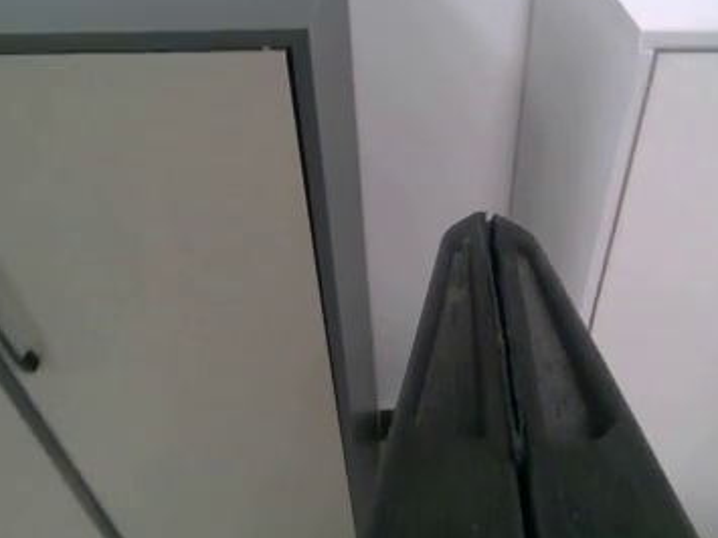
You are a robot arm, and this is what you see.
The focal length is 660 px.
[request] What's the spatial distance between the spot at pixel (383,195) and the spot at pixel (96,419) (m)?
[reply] 0.246 m
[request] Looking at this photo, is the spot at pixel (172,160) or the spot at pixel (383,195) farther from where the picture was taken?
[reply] the spot at pixel (383,195)
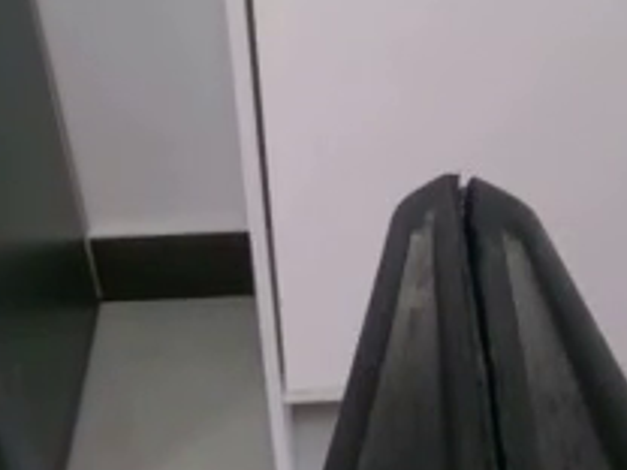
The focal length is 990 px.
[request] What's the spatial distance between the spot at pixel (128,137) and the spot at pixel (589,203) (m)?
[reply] 0.296 m
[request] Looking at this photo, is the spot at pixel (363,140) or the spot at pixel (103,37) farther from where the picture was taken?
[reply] the spot at pixel (103,37)
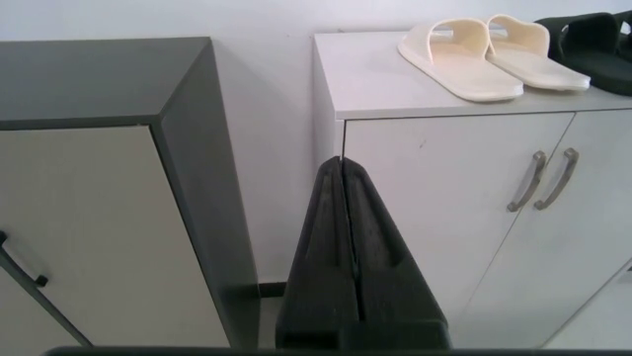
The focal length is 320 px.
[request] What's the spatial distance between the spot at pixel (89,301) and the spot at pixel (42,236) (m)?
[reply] 0.093 m
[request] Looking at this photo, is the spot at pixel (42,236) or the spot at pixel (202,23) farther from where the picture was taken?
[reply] the spot at pixel (202,23)
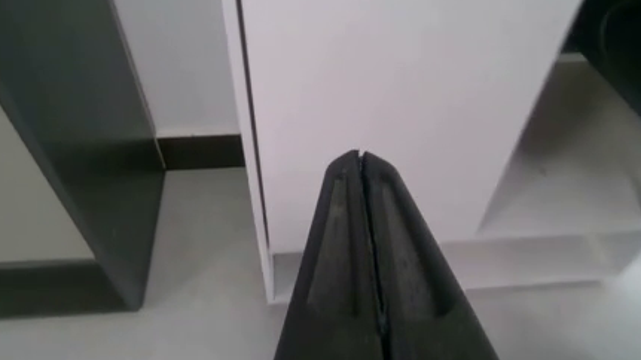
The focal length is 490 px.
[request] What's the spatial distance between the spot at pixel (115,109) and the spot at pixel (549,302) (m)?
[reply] 0.440 m
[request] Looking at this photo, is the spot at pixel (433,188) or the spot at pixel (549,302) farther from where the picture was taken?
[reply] the spot at pixel (549,302)
